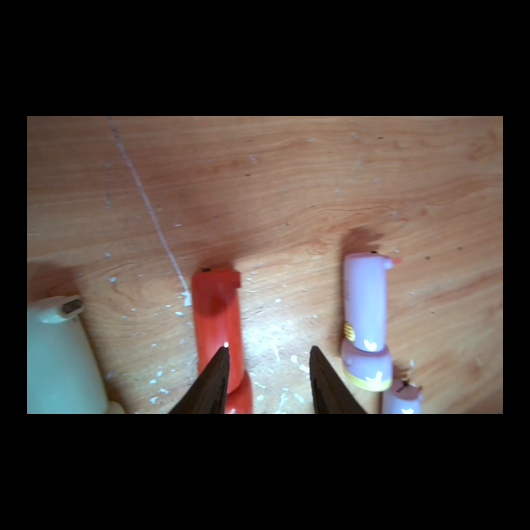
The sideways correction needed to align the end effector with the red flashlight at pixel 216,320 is 3.8 cm left.
